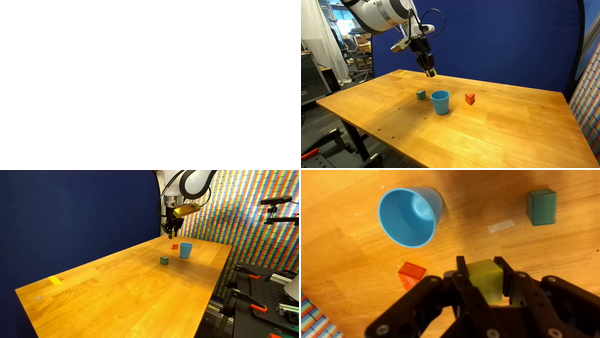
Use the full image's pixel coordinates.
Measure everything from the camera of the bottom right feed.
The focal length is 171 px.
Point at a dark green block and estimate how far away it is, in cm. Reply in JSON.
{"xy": [543, 208], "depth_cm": 24.6}
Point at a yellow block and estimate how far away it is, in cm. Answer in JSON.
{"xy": [488, 281], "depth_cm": 14.1}
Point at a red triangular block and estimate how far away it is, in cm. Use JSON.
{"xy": [412, 272], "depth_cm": 37.6}
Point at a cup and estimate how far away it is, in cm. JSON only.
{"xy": [433, 199], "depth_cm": 26.7}
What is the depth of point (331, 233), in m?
0.397
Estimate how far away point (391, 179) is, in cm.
30.8
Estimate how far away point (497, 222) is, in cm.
30.5
